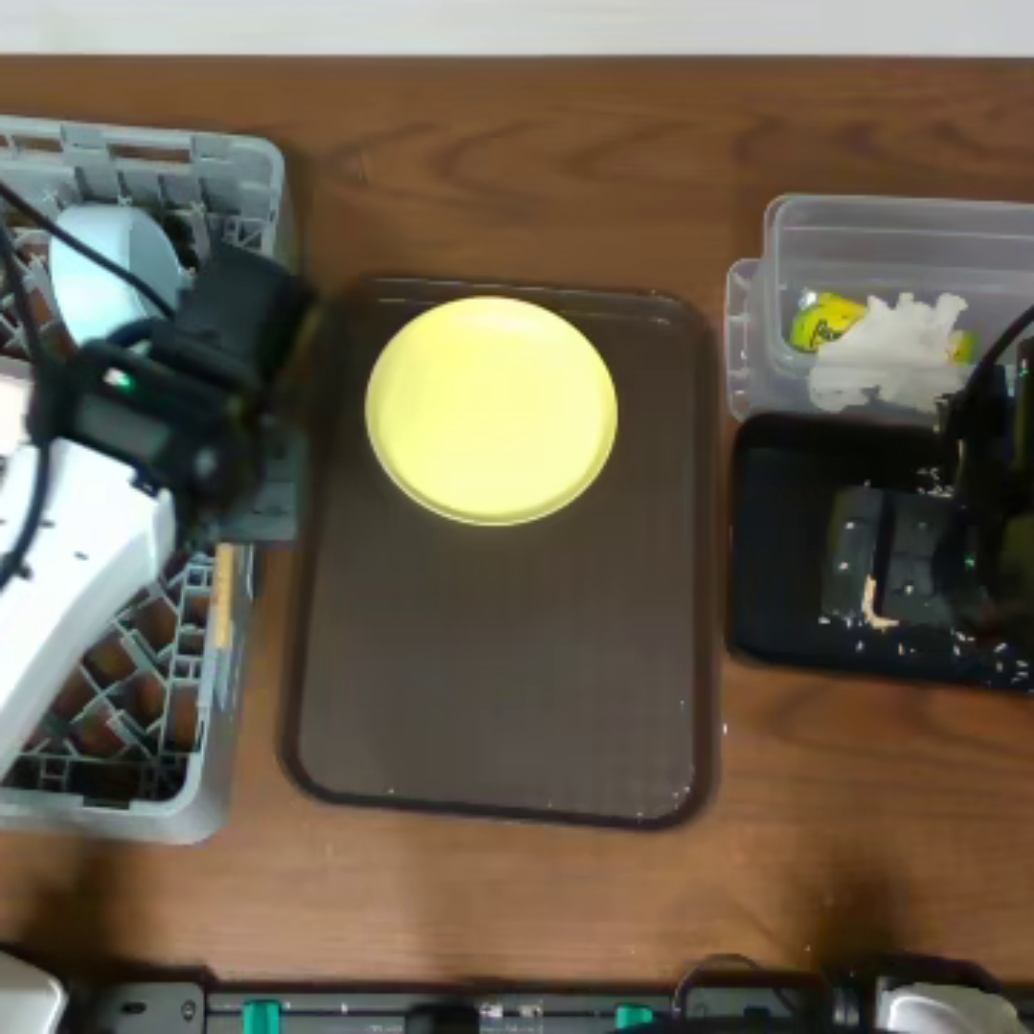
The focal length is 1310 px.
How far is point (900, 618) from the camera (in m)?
0.65
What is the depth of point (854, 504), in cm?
67.7
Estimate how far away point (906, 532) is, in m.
0.66
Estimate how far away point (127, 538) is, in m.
0.50
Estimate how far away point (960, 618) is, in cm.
64.8
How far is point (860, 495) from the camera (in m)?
0.68
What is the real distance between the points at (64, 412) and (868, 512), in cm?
41.3
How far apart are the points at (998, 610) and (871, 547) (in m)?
0.09
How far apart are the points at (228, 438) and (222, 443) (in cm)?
0.4
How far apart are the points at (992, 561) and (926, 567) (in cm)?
6.3
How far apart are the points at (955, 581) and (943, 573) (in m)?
0.01
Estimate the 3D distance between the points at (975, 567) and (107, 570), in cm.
39.7
